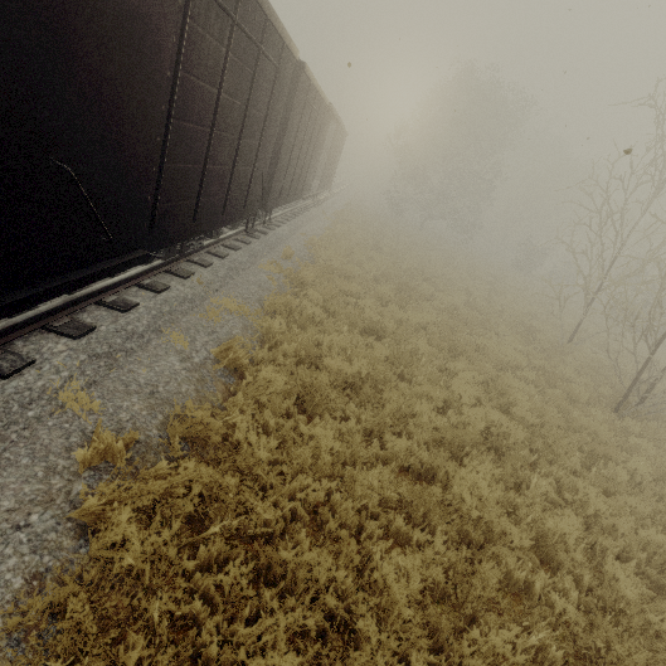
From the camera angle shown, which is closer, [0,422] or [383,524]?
[0,422]

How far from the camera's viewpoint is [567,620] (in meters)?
4.19

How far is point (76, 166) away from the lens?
3.54m

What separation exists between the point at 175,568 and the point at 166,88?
4.75 m

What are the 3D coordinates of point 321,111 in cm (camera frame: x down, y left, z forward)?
(-784, 35, 1429)

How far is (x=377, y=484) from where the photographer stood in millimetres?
4979

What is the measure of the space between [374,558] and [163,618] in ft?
6.05

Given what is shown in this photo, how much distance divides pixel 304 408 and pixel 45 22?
16.9 feet

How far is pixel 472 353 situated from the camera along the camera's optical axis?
10.4 meters

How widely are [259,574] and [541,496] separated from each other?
14.6ft

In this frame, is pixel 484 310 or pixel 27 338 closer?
pixel 27 338

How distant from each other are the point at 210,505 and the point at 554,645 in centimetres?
353

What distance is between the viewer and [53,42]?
2908 mm

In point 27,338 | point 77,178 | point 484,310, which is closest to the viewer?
point 77,178

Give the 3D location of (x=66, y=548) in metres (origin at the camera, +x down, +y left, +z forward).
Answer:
(1.64, 2.03, 3.20)

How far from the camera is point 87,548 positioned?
10.9 ft

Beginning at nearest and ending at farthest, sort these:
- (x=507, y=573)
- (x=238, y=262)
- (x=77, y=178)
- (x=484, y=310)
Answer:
1. (x=77, y=178)
2. (x=507, y=573)
3. (x=238, y=262)
4. (x=484, y=310)

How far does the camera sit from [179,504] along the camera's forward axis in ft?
12.9

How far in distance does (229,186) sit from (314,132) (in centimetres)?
820

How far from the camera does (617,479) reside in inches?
279

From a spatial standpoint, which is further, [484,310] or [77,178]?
[484,310]

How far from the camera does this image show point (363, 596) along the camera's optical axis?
11.9 feet

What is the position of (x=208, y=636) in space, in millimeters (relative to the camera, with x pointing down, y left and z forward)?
(2287, 928, 3099)
